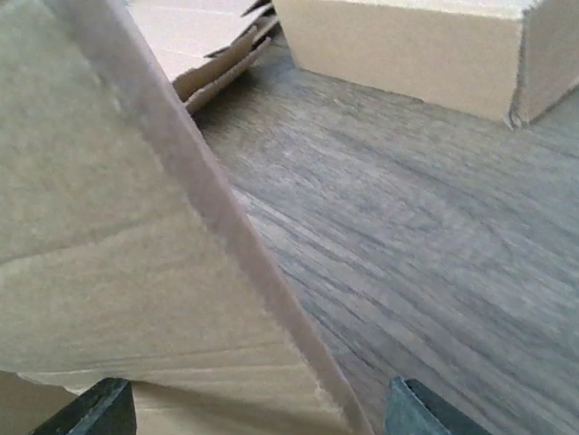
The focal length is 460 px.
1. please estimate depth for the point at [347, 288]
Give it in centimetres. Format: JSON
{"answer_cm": 22.1}
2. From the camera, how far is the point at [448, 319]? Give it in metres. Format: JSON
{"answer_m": 0.195}
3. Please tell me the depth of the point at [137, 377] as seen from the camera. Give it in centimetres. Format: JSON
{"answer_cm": 9.2}
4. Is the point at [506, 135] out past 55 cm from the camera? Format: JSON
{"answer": false}
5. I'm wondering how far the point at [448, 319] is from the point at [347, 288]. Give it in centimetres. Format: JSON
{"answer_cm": 4.7}
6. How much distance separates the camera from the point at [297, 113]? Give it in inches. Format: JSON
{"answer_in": 13.0}
